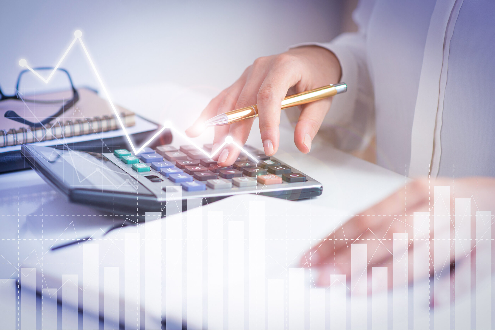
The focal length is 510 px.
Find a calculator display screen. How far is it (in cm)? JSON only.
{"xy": [89, 171], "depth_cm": 36.7}
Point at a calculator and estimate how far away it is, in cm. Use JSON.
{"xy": [162, 176], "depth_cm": 38.1}
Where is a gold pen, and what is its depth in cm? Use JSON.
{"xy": [284, 104], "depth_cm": 44.7}
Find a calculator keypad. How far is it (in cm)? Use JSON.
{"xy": [207, 168], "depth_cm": 39.6}
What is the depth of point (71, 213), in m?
0.359
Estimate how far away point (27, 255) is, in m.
0.320
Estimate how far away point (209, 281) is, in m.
0.307
